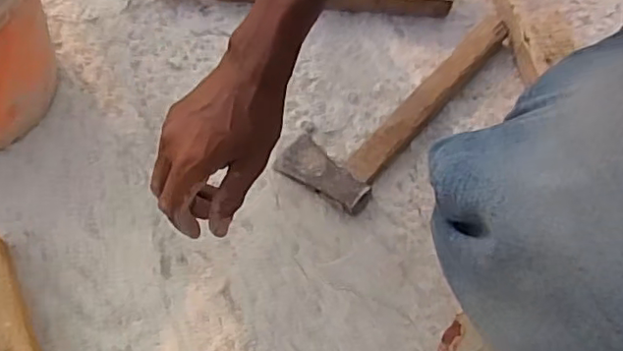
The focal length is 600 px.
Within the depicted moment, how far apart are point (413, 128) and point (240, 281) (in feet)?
0.804

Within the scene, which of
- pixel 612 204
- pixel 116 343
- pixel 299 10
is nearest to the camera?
pixel 612 204

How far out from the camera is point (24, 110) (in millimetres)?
622

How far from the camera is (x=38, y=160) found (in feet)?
2.119

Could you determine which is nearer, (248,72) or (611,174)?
(611,174)

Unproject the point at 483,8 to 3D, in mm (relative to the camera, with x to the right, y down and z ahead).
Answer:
(219, -212, 753)

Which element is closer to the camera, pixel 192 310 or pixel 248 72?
pixel 248 72

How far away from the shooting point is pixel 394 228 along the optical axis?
0.621m

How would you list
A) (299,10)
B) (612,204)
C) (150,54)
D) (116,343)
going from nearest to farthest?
(612,204) < (299,10) < (116,343) < (150,54)

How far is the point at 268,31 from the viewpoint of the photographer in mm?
437

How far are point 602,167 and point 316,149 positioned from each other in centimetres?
48.1

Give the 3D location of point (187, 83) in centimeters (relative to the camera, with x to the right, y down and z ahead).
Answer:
(-14.5, -10.7, 69.5)

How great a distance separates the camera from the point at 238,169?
0.471m

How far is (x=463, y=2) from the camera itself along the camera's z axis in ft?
2.495

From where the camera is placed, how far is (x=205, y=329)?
575 millimetres

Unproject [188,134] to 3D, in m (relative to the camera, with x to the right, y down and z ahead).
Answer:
(-0.092, -0.031, 0.447)

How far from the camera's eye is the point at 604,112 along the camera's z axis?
17.9 centimetres

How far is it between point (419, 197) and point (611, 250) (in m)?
0.475

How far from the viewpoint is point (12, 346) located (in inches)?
20.59

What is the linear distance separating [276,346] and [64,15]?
475 mm

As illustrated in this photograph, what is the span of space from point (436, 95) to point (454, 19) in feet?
0.473

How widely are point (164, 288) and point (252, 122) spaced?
23.0 cm

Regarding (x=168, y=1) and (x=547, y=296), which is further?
(x=168, y=1)
